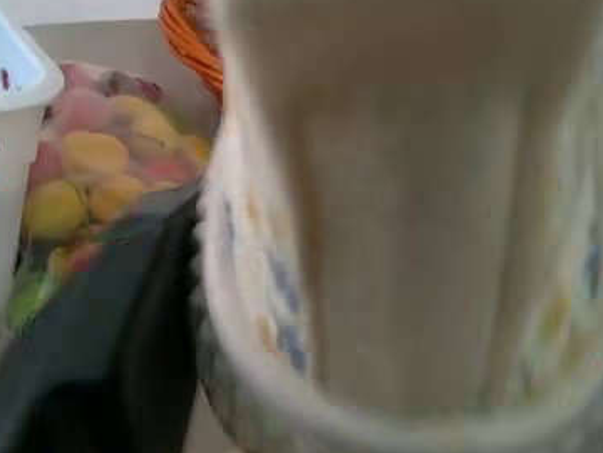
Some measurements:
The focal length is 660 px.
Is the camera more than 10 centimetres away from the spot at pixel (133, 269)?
no
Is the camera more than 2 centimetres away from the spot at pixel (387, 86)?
yes
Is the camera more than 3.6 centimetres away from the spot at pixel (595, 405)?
yes
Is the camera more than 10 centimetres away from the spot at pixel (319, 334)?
no
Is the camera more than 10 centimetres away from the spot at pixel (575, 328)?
no
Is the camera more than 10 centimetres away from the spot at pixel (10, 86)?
yes
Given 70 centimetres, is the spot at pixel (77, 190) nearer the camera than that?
yes
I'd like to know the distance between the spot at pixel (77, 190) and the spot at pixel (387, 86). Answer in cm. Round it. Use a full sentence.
A straight line from the spot at pixel (77, 190) to the spot at pixel (387, 86) would be 26 centimetres long.
